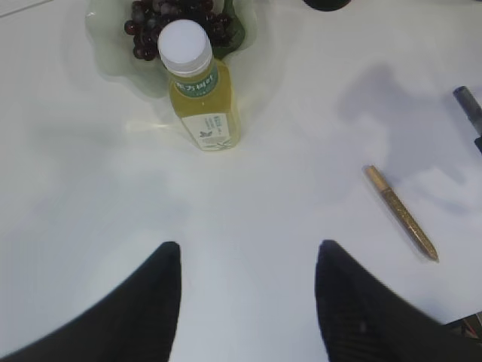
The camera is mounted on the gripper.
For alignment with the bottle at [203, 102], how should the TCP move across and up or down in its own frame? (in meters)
Left by 0.039 metres, up by 0.007 metres

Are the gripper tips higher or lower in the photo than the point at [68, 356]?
Higher

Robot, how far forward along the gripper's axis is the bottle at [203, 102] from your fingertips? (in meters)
0.240 metres

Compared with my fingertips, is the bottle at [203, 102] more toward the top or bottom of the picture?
Top

